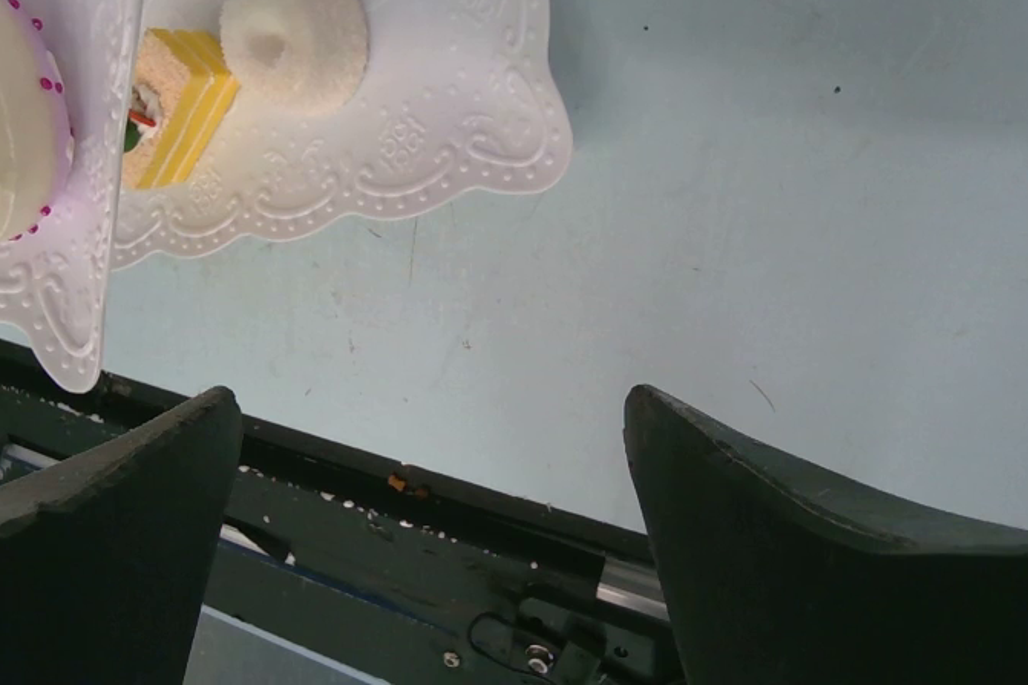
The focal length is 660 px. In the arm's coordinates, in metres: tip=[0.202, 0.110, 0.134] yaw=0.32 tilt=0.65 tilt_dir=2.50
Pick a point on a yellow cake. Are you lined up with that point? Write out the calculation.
Yellow cake: pixel (184, 78)
Spot straight below the gripper: (564, 255)
Gap right in the picture ≈ -0.143 m
Gap up in the picture ≈ 0.068 m
Picture right, in the arm's axes = (cos(yaw), sin(yaw)) = (cos(0.32), sin(0.32)) = (0.949, 0.315)
Picture up, in the arm's axes = (-sin(yaw), cos(yaw)) = (-0.315, 0.949)
Move = gap right * picture right + gap up * picture up = -0.143 * (0.949, 0.315) + 0.068 * (-0.315, 0.949) = (-0.157, 0.019) m
Target = tip + move = (0.202, 0.110) + (-0.157, 0.019) = (0.045, 0.129) m
Length of the move = sqrt((-0.157)^2 + 0.019^2) = 0.158 m
Lined up (within 0.02 m)? 0.158 >= 0.02, so no
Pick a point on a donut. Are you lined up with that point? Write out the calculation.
Donut: pixel (293, 19)
Spot straight below the gripper: (564, 255)
Gap right in the picture ≈ -0.095 m
Gap up in the picture ≈ 0.087 m
Picture right, in the arm's axes = (cos(yaw), sin(yaw)) = (cos(0.32), sin(0.32)) = (0.949, 0.315)
Picture up, in the arm's axes = (-sin(yaw), cos(yaw)) = (-0.315, 0.949)
Move = gap right * picture right + gap up * picture up = -0.095 * (0.949, 0.315) + 0.087 * (-0.315, 0.949) = (-0.118, 0.053) m
Target = tip + move = (0.202, 0.110) + (-0.118, 0.053) = (0.084, 0.163) m
Length of the move = sqrt((-0.118)^2 + 0.053^2) = 0.129 m
Lined up (within 0.02 m)? 0.129 >= 0.02, so no
